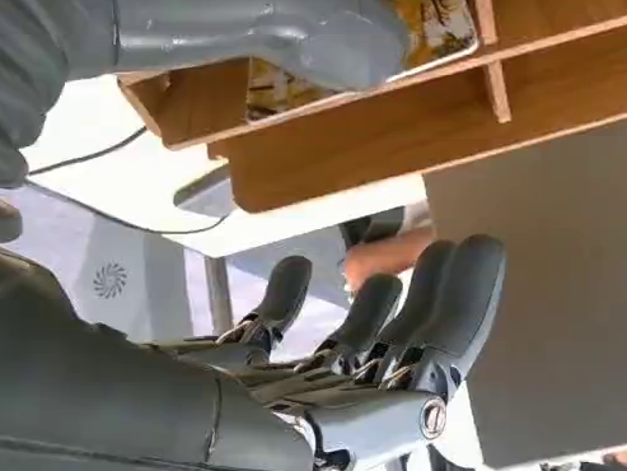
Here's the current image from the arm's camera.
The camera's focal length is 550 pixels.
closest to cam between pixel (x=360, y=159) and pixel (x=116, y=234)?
pixel (x=360, y=159)
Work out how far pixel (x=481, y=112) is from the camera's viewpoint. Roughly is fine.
17 centimeters
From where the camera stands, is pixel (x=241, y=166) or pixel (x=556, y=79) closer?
pixel (x=556, y=79)
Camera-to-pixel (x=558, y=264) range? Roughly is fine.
26 centimeters
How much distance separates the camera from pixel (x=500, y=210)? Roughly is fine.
28 centimeters
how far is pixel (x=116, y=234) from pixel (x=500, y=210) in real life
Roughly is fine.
134 centimeters
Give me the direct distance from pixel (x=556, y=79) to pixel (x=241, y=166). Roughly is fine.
11 centimeters
